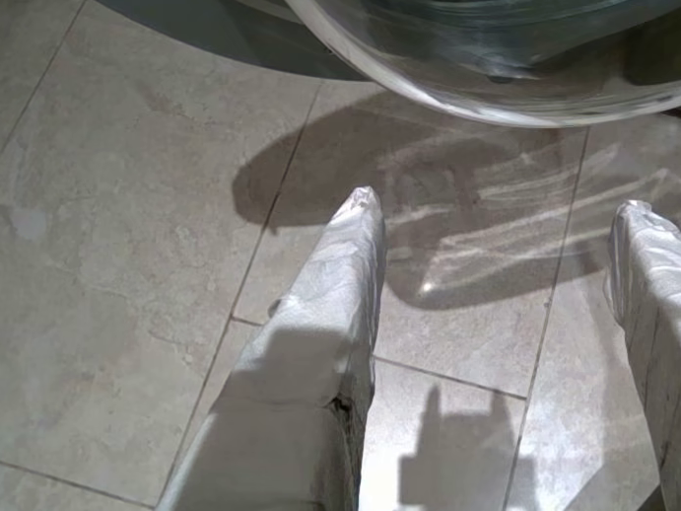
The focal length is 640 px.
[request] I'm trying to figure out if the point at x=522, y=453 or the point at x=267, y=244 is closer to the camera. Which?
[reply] Of the point at x=522, y=453 and the point at x=267, y=244, nearest the camera position is the point at x=522, y=453.
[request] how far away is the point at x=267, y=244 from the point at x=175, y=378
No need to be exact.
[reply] A string stretched from the point at x=175, y=378 to the point at x=267, y=244 would measure 17 cm.
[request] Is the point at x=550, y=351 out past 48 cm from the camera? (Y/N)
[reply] Y
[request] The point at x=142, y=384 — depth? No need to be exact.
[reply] Measured from the camera, the point at x=142, y=384 is 72 cm away.
